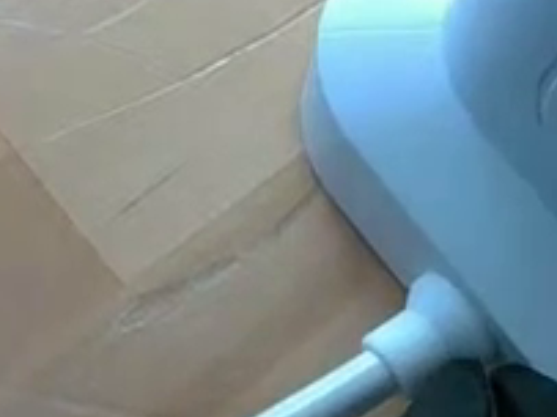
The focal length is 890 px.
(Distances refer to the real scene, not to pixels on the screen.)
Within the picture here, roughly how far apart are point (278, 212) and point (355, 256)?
0.040 feet

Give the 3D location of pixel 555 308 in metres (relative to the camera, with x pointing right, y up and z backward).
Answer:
(0.034, -0.012, -0.105)

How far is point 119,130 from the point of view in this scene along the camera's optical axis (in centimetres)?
12.7

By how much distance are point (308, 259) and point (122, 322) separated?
0.085ft

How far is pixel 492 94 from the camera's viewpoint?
0.105 metres

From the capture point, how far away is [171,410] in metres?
0.117

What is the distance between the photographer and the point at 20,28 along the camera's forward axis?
0.426 ft

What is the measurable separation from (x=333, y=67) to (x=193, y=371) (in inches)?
1.71

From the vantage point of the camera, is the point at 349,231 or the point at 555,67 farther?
the point at 349,231

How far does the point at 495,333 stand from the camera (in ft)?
0.351

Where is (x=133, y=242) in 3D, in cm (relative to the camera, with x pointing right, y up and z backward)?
(-1.9, -0.5, -12.3)

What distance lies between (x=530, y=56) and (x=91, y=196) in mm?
61

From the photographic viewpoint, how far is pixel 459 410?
85 mm

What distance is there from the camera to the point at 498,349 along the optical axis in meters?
0.108

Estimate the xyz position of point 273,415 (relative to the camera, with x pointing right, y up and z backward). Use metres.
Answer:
(0.000, -0.025, -0.106)

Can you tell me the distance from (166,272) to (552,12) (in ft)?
0.201

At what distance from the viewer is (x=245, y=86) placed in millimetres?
130

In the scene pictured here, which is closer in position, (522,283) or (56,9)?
(522,283)

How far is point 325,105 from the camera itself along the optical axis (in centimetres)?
11.6

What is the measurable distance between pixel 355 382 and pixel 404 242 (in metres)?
0.019
